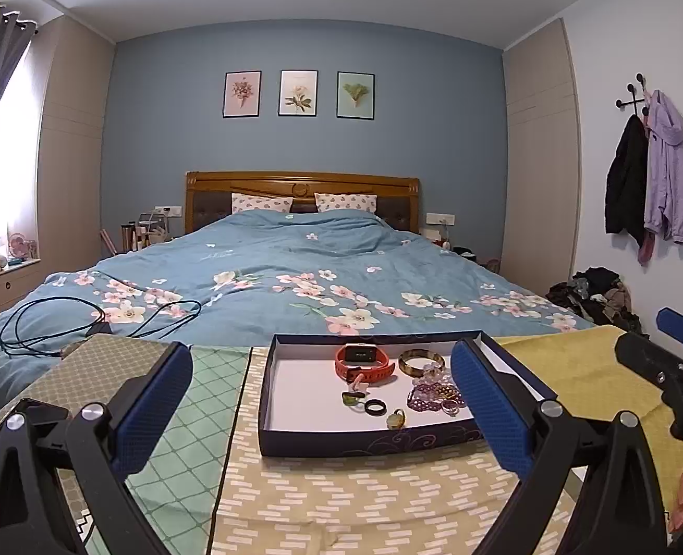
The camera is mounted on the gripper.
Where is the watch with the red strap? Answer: In the shallow dark-edged box
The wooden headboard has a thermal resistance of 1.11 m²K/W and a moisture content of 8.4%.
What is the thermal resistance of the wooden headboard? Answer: The wooden headboard's thermal resistance is 1.11 m²K/W.
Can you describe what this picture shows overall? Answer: A bedroom with a blue wall is seen from behind two black and blue grippers, with a wide bed under a floral blue cover in the middle. In front of the bed, a shallow dark-edged box holding a red-strapped watch, bracelets and other small accessories rests on patterned cloths. Three framed botanical pictures hang above the headboard, and clothes hang on the wall at the right.
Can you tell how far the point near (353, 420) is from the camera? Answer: Roughly 0.29 m
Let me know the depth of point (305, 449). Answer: Roughly 0.24 m
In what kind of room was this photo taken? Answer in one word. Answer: Bedroom
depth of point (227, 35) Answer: Roughly 1.99 m
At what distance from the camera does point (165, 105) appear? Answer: Roughly 2.09 m
